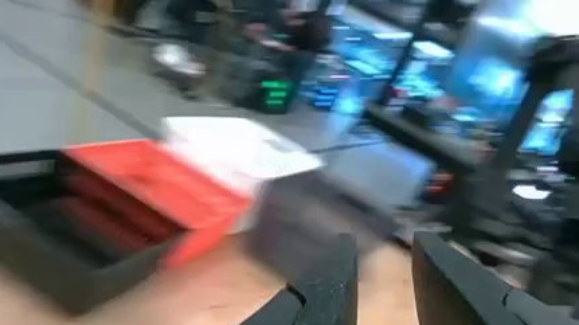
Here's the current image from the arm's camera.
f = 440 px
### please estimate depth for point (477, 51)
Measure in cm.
112 centimeters

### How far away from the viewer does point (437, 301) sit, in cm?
8 centimeters

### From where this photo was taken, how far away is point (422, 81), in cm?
117 centimeters

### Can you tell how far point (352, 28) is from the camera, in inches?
179 inches

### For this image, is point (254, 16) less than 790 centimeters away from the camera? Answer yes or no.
yes

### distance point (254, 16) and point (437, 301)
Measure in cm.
490 centimeters

